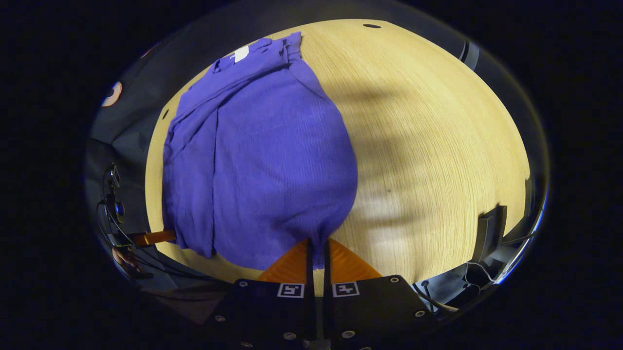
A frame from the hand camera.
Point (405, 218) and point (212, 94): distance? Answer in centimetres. That's roughly 35.5 cm.
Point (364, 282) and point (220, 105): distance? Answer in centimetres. That's roughly 30.8 cm.
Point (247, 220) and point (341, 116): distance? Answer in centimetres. That's roughly 16.9 cm.
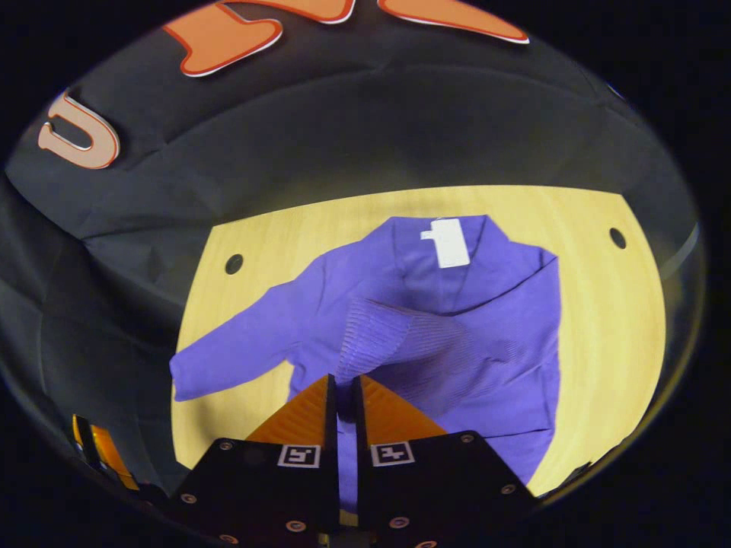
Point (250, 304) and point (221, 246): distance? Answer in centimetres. That's roughly 22.5 cm.
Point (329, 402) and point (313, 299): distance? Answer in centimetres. That's roughly 30.2 cm.
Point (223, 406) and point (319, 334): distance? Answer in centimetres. That's roughly 25.4 cm.
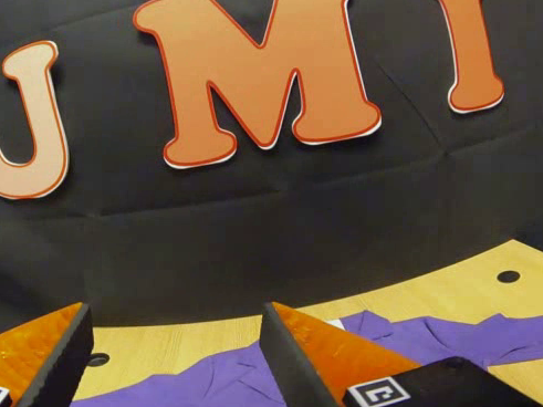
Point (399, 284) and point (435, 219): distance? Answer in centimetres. That's roughly 20.4 cm.
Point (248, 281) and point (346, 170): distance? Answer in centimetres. That's roughly 32.7 cm.
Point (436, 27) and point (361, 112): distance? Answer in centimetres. That's roughly 24.4 cm.
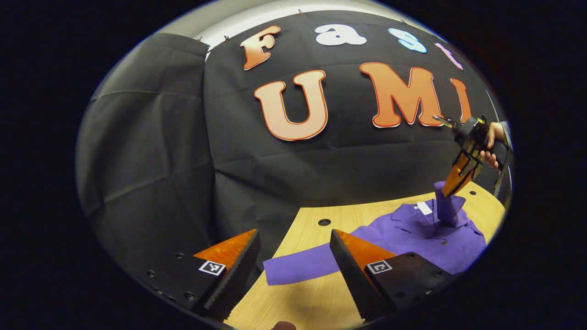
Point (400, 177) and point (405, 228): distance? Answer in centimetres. That's roughly 30.7 cm.
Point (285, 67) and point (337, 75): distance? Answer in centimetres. That's roughly 24.0 cm.
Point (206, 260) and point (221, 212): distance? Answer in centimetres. That's roughly 81.1 cm.
